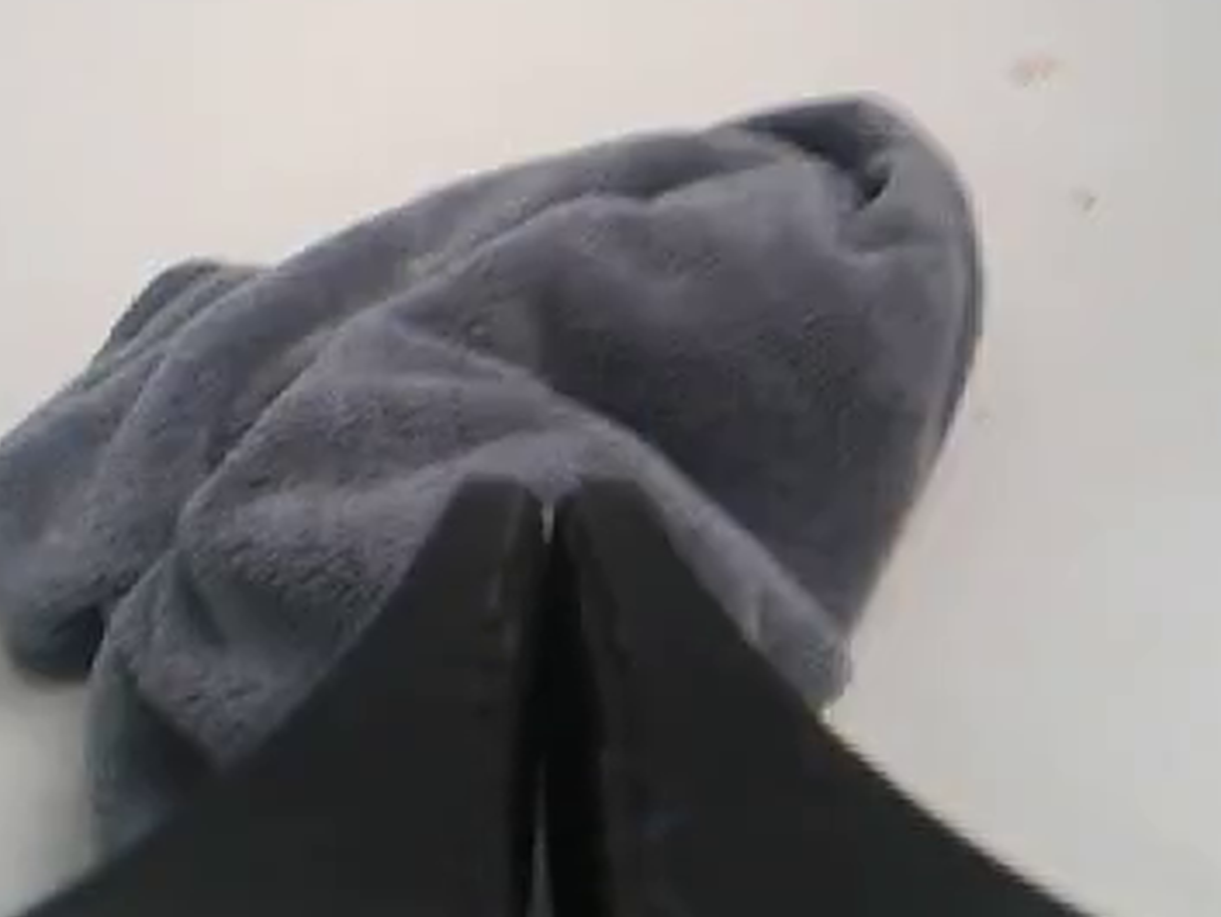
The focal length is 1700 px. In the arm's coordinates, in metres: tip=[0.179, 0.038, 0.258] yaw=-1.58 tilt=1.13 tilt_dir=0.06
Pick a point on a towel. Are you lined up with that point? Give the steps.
Towel: at (562, 337)
Going straight down, the gripper lands: below the picture
Gap right in the picture ≈ -0.017 m
Gap up in the picture ≈ 0.216 m
Picture right, in the arm's axes = (cos(yaw), sin(yaw)) = (cos(-1.58), sin(-1.58)) = (-0.009, -1.000)
Picture up, in the arm's axes = (-sin(yaw), cos(yaw)) = (1.000, -0.009)
Move = gap right · picture right + gap up · picture up = -0.017 · (-0.009, -1.000) + 0.216 · (1.000, -0.009) = (0.216, 0.015) m
New position = tip + move = (0.179, 0.038) + (0.216, 0.015) = (0.395, 0.053) m
Length of the move = √(0.216² + 0.015²) = 0.217 m
Lined up (within 0.02 m)? 0.217 ≥ 0.02, so no
